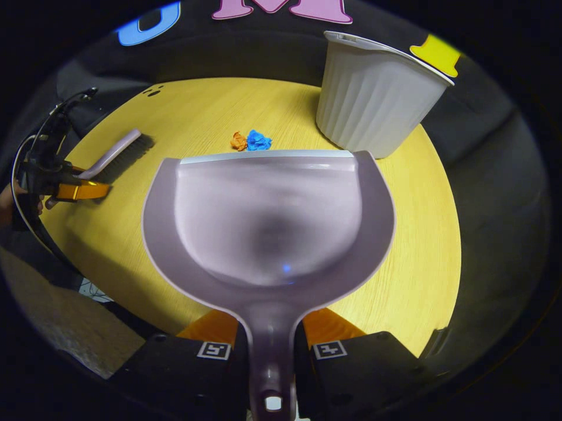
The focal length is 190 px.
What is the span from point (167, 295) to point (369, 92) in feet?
1.386

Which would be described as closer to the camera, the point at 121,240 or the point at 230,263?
the point at 230,263

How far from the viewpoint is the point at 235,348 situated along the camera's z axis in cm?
6.6

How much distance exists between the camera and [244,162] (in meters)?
0.172

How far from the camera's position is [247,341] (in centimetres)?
7.7

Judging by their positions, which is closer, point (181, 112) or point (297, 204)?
point (297, 204)

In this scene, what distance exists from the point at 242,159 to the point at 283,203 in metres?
0.062

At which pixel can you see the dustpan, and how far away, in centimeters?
(268, 216), 16.9 centimeters

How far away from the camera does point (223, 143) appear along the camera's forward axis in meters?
0.323

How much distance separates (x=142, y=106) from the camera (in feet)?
1.339

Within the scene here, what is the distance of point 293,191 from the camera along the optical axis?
0.568 feet

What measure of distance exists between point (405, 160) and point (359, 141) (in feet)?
0.497

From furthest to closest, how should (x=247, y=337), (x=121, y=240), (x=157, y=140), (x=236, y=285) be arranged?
1. (x=157, y=140)
2. (x=121, y=240)
3. (x=236, y=285)
4. (x=247, y=337)

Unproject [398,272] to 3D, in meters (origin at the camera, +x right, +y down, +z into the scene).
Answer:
(0.180, 0.103, 0.228)

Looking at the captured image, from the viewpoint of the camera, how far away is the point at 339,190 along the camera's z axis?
17.3cm

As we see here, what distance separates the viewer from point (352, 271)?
13.0cm

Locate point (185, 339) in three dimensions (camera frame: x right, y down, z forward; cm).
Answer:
(-4.5, 7.1, 6.1)

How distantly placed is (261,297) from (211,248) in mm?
69
